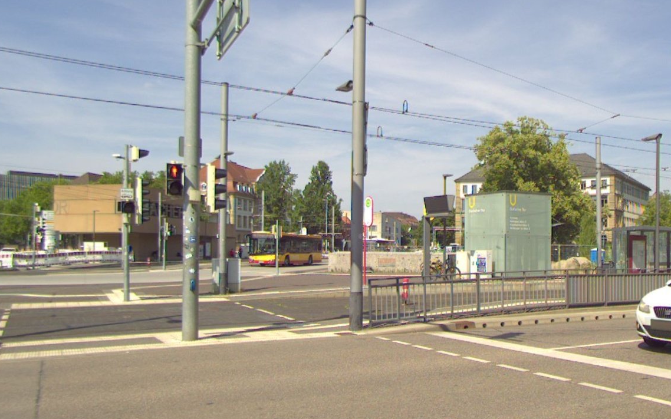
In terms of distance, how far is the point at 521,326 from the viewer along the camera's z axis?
11.1m

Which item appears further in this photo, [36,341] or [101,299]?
[101,299]

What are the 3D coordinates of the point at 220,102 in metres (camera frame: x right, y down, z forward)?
(-4.07, -3.67, 21.36)

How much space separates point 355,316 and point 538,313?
445cm

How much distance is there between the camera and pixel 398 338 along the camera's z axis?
942cm

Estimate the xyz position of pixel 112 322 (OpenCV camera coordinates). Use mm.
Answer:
(-4688, 2308, 12625)

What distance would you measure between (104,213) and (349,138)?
54.2 m

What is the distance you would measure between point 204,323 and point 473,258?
18.1 meters

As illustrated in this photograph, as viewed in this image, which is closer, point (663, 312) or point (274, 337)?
point (663, 312)

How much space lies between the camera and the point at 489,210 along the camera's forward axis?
27.9 meters

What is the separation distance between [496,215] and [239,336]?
65.5 ft

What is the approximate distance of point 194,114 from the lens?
34.5ft

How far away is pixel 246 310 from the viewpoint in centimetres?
1471

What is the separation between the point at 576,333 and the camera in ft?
32.4

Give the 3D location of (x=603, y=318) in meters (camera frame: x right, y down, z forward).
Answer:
(5.97, 2.32, 12.40)

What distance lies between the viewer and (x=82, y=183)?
61.3 meters

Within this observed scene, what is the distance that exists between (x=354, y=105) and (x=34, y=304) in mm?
10656

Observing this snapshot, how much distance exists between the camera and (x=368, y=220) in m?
23.3

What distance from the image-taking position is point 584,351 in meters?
7.93

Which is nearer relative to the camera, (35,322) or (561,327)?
(561,327)

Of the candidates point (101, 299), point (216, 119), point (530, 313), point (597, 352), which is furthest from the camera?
point (216, 119)

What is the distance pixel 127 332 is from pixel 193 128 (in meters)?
3.77

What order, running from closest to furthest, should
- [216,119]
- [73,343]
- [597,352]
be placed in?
1. [597,352]
2. [73,343]
3. [216,119]
